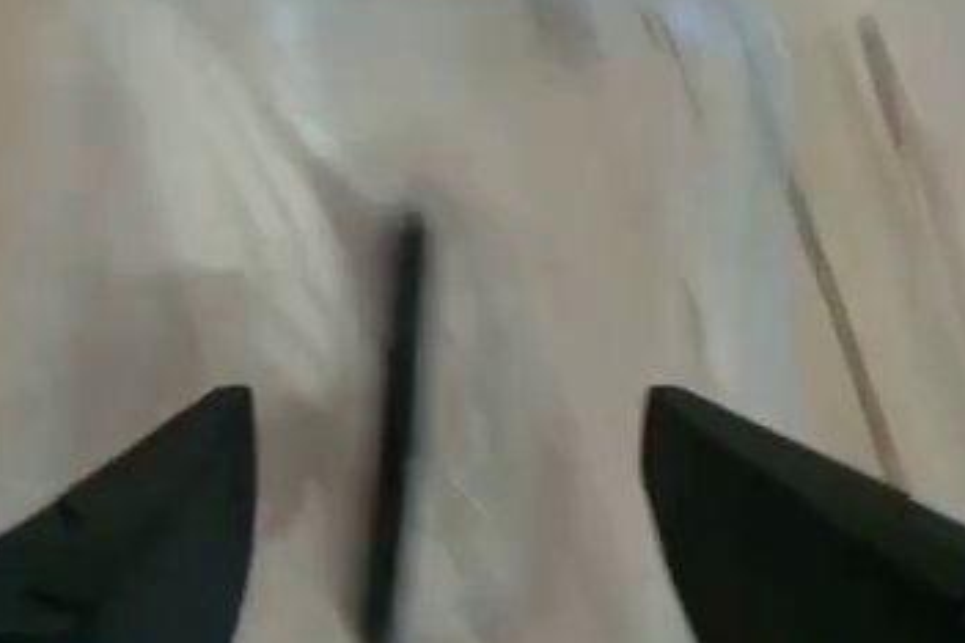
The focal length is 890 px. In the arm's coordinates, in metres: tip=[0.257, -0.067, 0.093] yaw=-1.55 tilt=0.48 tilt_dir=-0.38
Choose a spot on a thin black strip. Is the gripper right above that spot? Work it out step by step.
Thin black strip: at (386, 430)
Spot straight below the gripper: (331, 397)
Gap right in the image ≈ 0.014 m
Gap up in the image ≈ -0.007 m
Image right, in the arm's axes = (cos(yaw), sin(yaw)) = (cos(-1.55), sin(-1.55)) = (0.021, -1.000)
Image up, in the arm's axes = (-sin(yaw), cos(yaw)) = (1.000, 0.021)
Move = gap right × image right + gap up × image up = 0.014 × (0.021, -1.000) + (-0.007) × (1.000, 0.021) = (-0.007, -0.014) m
Target = tip + move = (0.257, -0.067) + (-0.007, -0.014) = (0.250, -0.081) m
Distance to move = √((-0.007)² + (-0.014)²) = 0.016 m
Lined up (within 0.02 m)? 0.016 < 0.02, so yes
